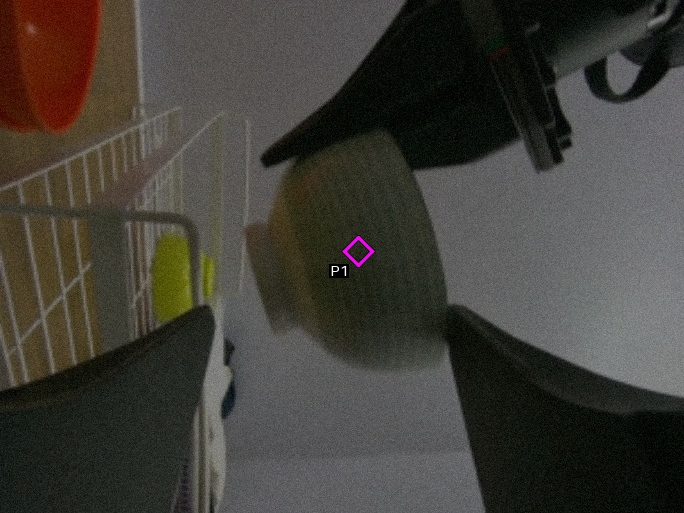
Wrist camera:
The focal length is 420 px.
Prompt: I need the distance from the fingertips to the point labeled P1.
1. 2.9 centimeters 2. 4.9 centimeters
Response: 1. 2.9 centimeters

